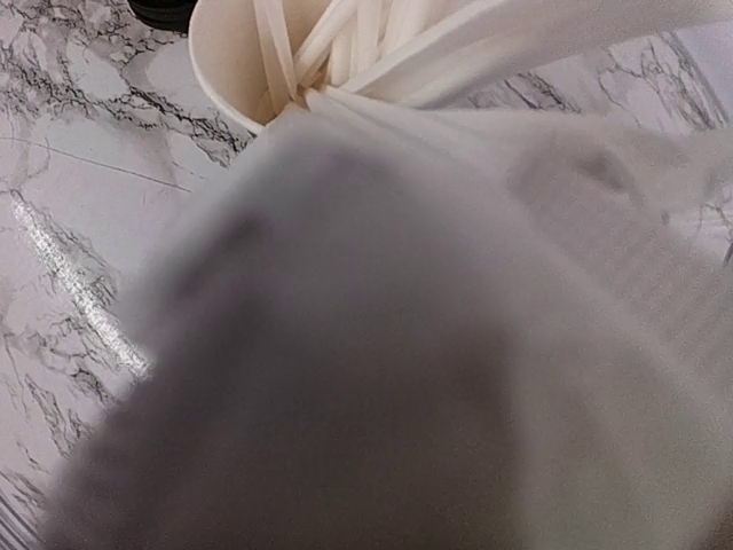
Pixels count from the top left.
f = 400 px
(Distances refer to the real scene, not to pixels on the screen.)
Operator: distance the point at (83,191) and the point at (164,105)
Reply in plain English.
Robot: Best guess: 7.3 cm.
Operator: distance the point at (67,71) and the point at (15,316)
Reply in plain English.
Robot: Best guess: 16.9 cm.
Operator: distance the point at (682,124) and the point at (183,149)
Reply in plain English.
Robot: Best guess: 38.8 cm.
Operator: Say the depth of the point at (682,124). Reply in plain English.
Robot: It's 24.5 cm away.
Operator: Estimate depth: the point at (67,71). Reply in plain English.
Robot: I'd estimate 19.4 cm.
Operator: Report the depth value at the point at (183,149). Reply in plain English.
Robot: Roughly 20.6 cm.
